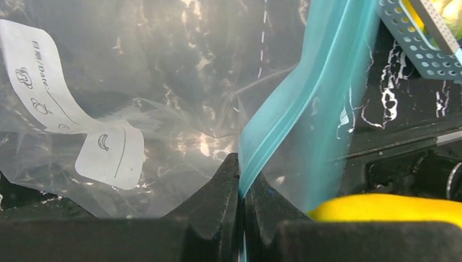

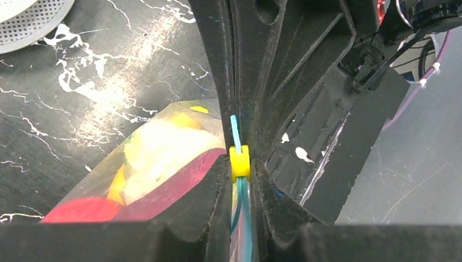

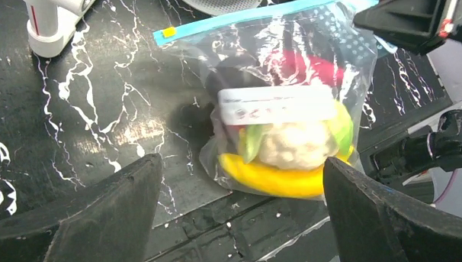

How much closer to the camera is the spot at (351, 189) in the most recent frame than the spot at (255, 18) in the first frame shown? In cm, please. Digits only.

23.8

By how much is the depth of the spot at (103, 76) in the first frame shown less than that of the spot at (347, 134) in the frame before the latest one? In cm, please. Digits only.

12.6

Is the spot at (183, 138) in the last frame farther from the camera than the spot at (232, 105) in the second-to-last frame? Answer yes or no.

Yes.

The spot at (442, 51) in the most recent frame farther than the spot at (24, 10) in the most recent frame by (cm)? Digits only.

37.0

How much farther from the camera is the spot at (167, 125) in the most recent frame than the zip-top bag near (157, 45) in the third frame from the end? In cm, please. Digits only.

11.0

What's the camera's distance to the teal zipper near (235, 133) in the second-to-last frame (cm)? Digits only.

13.2

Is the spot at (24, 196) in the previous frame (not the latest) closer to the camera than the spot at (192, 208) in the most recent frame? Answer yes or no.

Yes.

